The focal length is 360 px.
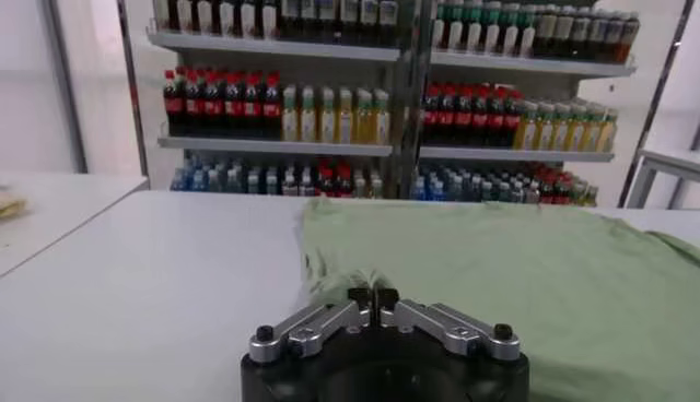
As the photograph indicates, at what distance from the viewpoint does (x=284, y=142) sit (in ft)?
4.107

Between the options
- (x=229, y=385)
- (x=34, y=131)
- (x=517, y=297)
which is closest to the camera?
(x=229, y=385)

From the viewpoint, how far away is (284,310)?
354 millimetres

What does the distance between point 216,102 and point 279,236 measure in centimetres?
91.1

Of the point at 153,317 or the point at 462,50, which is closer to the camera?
the point at 153,317

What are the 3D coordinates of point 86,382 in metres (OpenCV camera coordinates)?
(-0.195, 0.131, 0.261)

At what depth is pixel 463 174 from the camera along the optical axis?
143.8 centimetres

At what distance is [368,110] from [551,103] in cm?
70.5

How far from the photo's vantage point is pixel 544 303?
0.373 metres

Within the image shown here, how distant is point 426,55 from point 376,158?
43.6 cm

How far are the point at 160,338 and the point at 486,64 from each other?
1.278m

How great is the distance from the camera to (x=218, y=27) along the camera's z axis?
1.208 m

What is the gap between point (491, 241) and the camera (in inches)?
19.75

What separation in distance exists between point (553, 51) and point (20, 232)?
1526 mm

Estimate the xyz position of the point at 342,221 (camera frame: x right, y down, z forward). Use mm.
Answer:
(-16, 25, 538)

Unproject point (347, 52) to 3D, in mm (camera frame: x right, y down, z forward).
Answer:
(-20, -506, 1195)

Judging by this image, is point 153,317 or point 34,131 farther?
point 34,131

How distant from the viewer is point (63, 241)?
0.437 m

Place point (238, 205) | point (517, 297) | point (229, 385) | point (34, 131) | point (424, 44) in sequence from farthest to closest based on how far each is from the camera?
point (34, 131)
point (424, 44)
point (238, 205)
point (517, 297)
point (229, 385)

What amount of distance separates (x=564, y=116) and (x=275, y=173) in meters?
1.103

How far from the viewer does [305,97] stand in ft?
4.069

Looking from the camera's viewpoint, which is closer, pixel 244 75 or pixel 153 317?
pixel 153 317

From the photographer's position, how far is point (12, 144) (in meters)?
1.550
